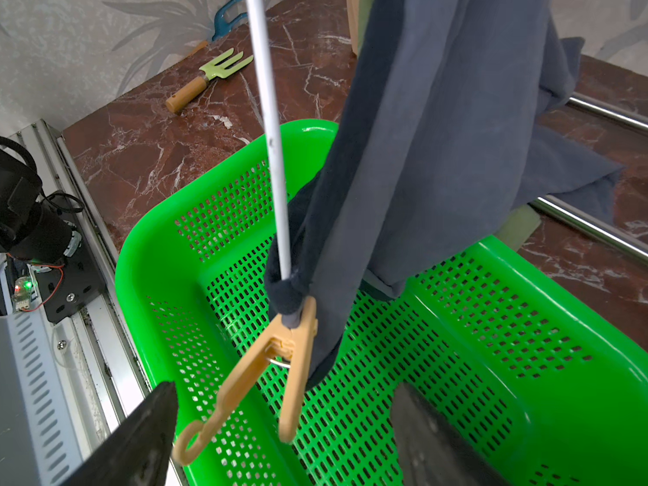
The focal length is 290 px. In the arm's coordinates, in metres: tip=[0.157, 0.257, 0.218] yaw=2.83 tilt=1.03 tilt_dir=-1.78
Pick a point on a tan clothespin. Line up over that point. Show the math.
Tan clothespin: at (284, 342)
Where the gripper would land: (289, 398)
Error right in the picture ≈ -0.003 m
Error up in the picture ≈ 0.020 m
Picture right, in the arm's axes = (cos(yaw), sin(yaw)) = (cos(2.83), sin(2.83)) = (-0.952, 0.307)
Picture up, in the arm's axes = (-sin(yaw), cos(yaw)) = (-0.307, -0.952)
Move = error right · picture right + error up · picture up = -0.003 · (-0.952, 0.307) + 0.020 · (-0.307, -0.952) = (-0.003, -0.020) m
New position = tip + move = (0.157, 0.257) + (-0.003, -0.020) = (0.154, 0.237) m
Length of the move = √((-0.003)² + (-0.020)²) = 0.02022 m
Already lined up (within 0.02 m)? 0.02022 ≥ 0.02, so no
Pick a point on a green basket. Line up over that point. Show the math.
Green basket: at (558, 398)
Where the gripper would land: (289, 398)
Error right in the picture ≈ 0.182 m
Error up in the picture ≈ 0.010 m
Picture right, in the arm's axes = (cos(yaw), sin(yaw)) = (cos(2.83), sin(2.83)) = (-0.952, 0.307)
Picture up, in the arm's axes = (-sin(yaw), cos(yaw)) = (-0.307, -0.952)
Move = error right · picture right + error up · picture up = 0.182 · (-0.952, 0.307) + 0.010 · (-0.307, -0.952) = (-0.176, 0.046) m
New position = tip + move = (0.157, 0.257) + (-0.176, 0.046) = (-0.019, 0.303) m
Length of the move = √((-0.176)² + 0.046²) = 0.182 m
Already lined up (within 0.02 m)? 0.182 ≥ 0.02, so no
